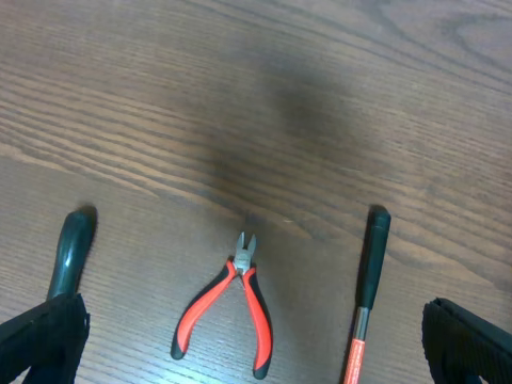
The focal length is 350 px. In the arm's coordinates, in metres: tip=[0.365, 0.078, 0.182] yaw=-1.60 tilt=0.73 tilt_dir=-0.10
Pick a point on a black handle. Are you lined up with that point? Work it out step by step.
Black handle: pixel (77, 234)
Going straight down, the gripper lands at: (239, 298)
Error right in the image ~ -0.127 m
Error up in the image ~ 0.046 m
Image right, in the arm's axes = (cos(yaw), sin(yaw)) = (cos(-1.60), sin(-1.60)) = (-0.029, -1.000)
Image up, in the arm's axes = (-sin(yaw), cos(yaw)) = (1.000, -0.029)
Move = error right * image right + error up * image up = -0.127 * (-0.029, -1.000) + 0.046 * (1.000, -0.029) = (0.050, 0.126) m
Goal = tip + move = (0.365, 0.078) + (0.050, 0.126) = (0.415, 0.204) m
Distance to move = sqrt(0.050**2 + 0.126**2) = 0.136 m
Lined up (within 0.02 m)? 0.136 >= 0.02, so no
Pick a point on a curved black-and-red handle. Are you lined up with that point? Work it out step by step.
Curved black-and-red handle: pixel (207, 297)
Going straight down, the gripper lands at: (239, 298)
Error right in the image ~ -0.025 m
Error up in the image ~ 0.001 m
Image right, in the arm's axes = (cos(yaw), sin(yaw)) = (cos(-1.60), sin(-1.60)) = (-0.029, -1.000)
Image up, in the arm's axes = (-sin(yaw), cos(yaw)) = (1.000, -0.029)
Move = error right * image right + error up * image up = -0.025 * (-0.029, -1.000) + 0.001 * (1.000, -0.029) = (0.002, 0.025) m
Goal = tip + move = (0.365, 0.078) + (0.002, 0.025) = (0.367, 0.103) m
Distance to move = sqrt(0.002**2 + 0.025**2) = 0.025 m
Lined up (within 0.02 m)? 0.025 >= 0.02, so no
